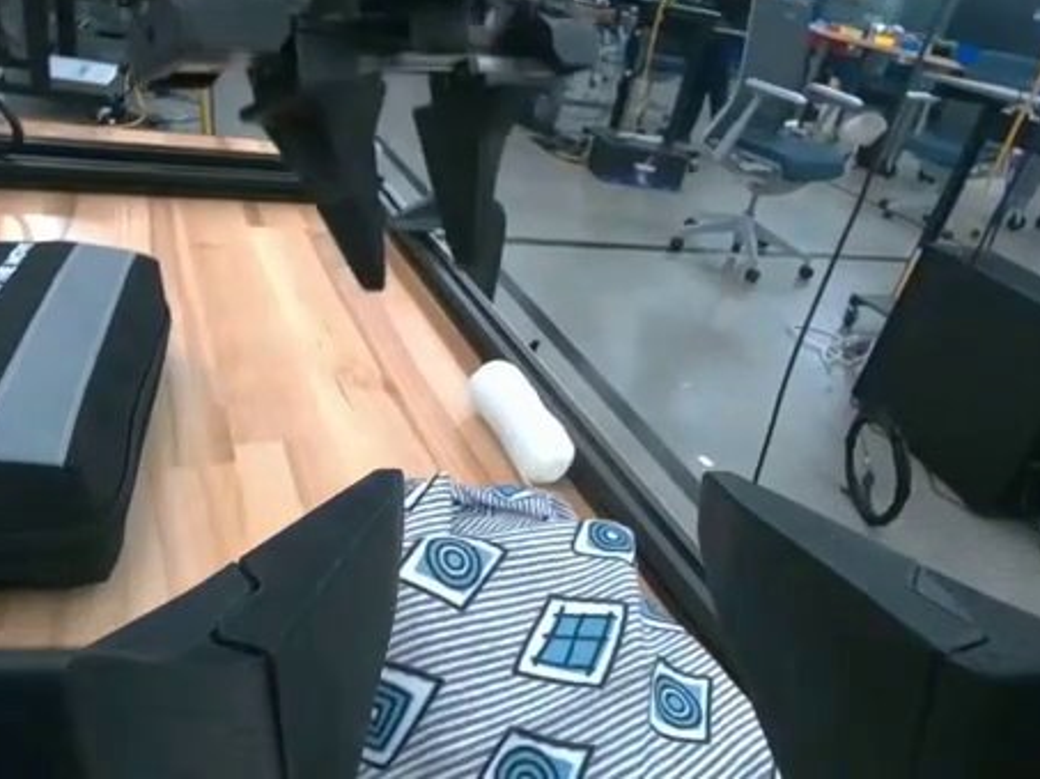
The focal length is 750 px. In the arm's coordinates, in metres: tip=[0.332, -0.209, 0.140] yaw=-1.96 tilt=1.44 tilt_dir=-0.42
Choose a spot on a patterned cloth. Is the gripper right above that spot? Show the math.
Patterned cloth: at (549, 685)
Going straight down, the gripper lands at: (499, 689)
Gap right in the image ≈ 0.010 m
Gap up in the image ≈ 0.004 m
Image right, in the arm's axes = (cos(yaw), sin(yaw)) = (cos(-1.96), sin(-1.96)) = (-0.379, -0.925)
Image up, in the arm's axes = (-sin(yaw), cos(yaw)) = (0.925, -0.379)
Move = gap right × image right + gap up × image up = 0.010 × (-0.379, -0.925) + 0.004 × (0.925, -0.379) = (0.000, -0.011) m
New position = tip + move = (0.332, -0.209) + (0.000, -0.011) = (0.332, -0.220) m
Distance to move = √(0.000² + (-0.011)²) = 0.011 m
Lined up (within 0.02 m)? 0.011 < 0.02, so yes
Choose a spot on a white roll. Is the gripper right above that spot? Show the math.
White roll: at (538, 446)
Going straight down, the gripper lands at: (499, 689)
Gap right in the image ≈ 0.039 m
Gap up in the image ≈ 0.210 m
Image right, in the arm's axes = (cos(yaw), sin(yaw)) = (cos(-1.96), sin(-1.96)) = (-0.379, -0.925)
Image up, in the arm's axes = (-sin(yaw), cos(yaw)) = (0.925, -0.379)
Move = gap right × image right + gap up × image up = 0.039 × (-0.379, -0.925) + 0.210 × (0.925, -0.379) = (0.179, -0.116) m
New position = tip + move = (0.332, -0.209) + (0.179, -0.116) = (0.511, -0.325) m
Distance to move = √(0.179² + (-0.116)²) = 0.213 m
Lined up (within 0.02 m)? 0.213 ≥ 0.02, so no
